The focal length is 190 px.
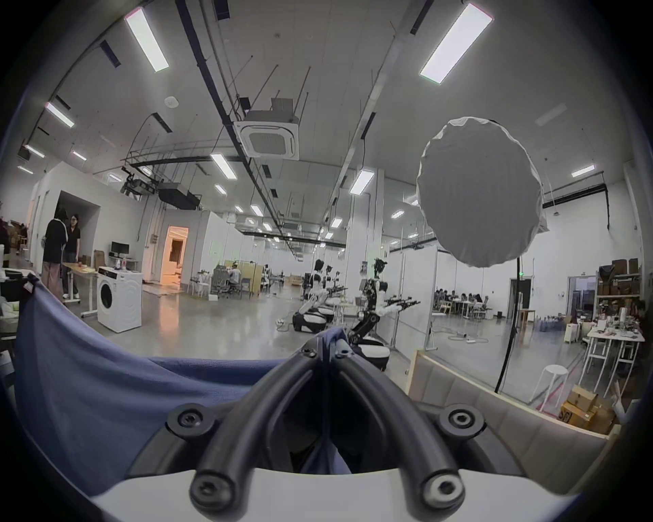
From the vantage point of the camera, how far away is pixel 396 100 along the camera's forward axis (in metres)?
3.321

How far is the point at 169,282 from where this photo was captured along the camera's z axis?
6.092 m

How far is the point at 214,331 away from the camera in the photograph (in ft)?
9.868

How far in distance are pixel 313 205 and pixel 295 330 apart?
6.140 meters

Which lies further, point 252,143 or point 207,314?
point 207,314

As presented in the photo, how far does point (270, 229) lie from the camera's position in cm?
807.1

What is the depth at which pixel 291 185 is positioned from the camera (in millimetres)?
7781

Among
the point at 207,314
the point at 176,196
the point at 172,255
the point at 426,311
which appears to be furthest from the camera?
the point at 172,255

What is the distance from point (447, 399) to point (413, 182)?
7.778m

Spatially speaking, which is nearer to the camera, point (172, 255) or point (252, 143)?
point (252, 143)

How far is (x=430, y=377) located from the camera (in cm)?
77.4

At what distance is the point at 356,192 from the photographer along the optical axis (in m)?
4.863

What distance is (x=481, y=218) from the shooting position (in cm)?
78.8

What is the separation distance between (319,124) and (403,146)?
8.502 feet

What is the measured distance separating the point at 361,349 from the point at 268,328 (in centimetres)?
232.4

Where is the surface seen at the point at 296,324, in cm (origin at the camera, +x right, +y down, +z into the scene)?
(-63.8, 134.8, 395.2)

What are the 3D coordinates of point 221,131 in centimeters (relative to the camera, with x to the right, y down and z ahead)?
(-320.4, -399.2, 450.0)

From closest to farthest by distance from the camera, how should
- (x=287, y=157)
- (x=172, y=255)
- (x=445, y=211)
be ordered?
(x=445, y=211) → (x=287, y=157) → (x=172, y=255)

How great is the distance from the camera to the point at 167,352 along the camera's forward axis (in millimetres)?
1753

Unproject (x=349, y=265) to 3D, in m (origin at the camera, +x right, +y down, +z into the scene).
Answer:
(0.760, 0.147, 6.259)

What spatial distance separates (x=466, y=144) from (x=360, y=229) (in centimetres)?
574.4

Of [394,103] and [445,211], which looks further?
[394,103]

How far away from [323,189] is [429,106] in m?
5.388
